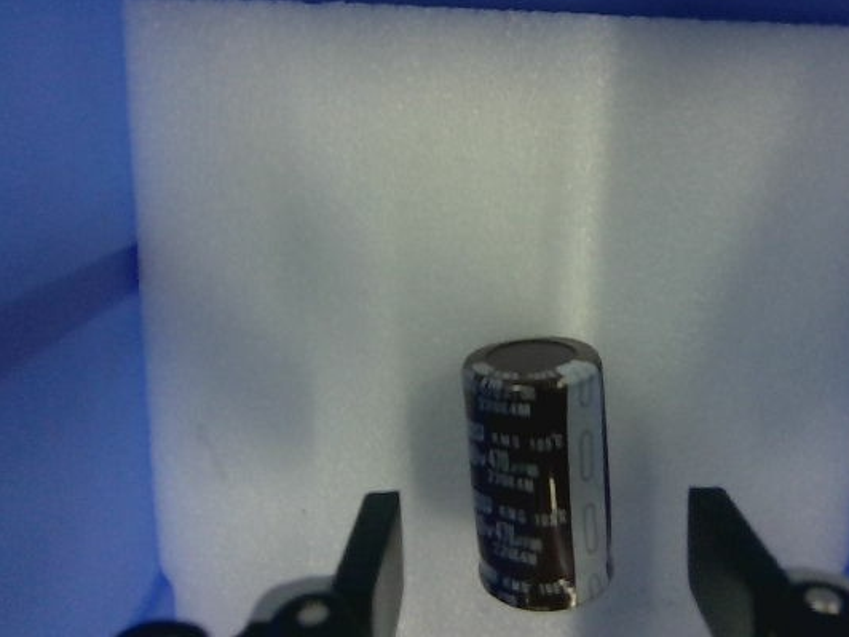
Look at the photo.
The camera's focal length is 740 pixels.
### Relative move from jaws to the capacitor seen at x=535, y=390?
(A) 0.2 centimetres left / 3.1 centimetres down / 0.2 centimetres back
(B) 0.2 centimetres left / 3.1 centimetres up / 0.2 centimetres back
(B)

